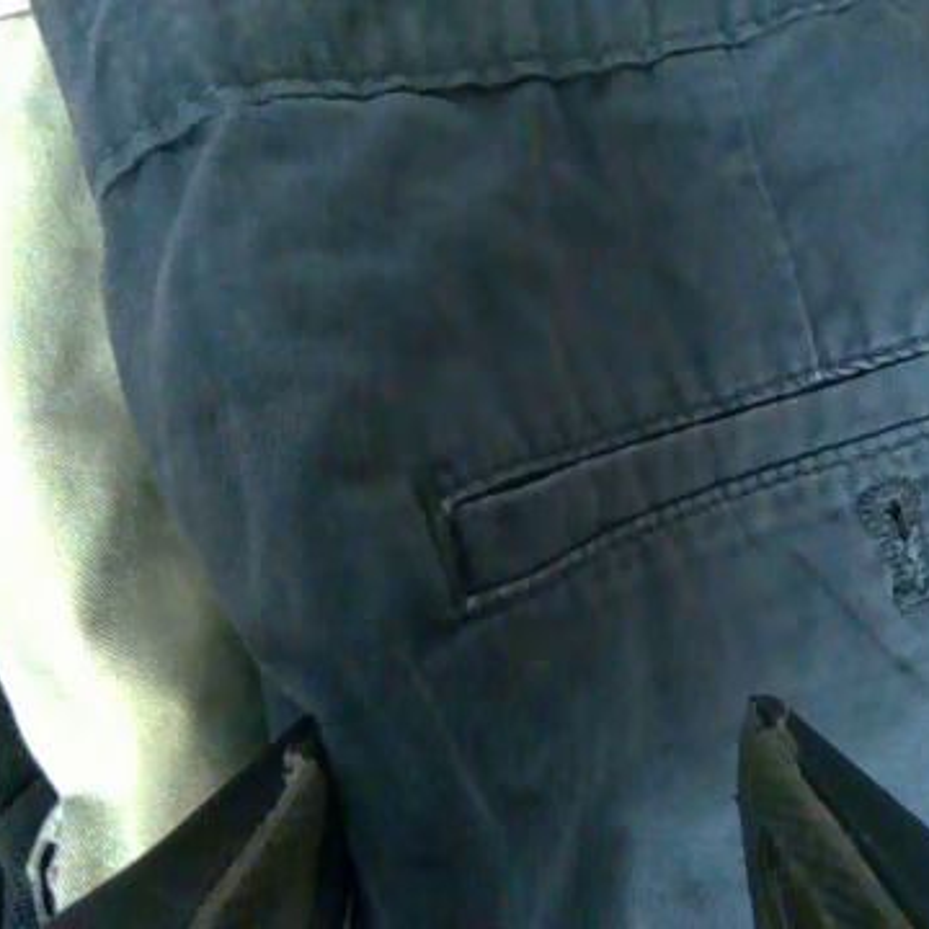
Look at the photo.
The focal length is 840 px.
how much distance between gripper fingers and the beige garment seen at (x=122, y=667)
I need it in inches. About 2.1 inches
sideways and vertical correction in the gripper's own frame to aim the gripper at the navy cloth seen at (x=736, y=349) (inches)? 1.1 inches right and 1.4 inches up
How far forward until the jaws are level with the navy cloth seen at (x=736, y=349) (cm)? About 4.7 centimetres
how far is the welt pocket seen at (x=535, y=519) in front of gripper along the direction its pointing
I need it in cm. About 2.5 centimetres
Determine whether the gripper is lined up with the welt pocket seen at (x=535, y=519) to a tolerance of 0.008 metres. No
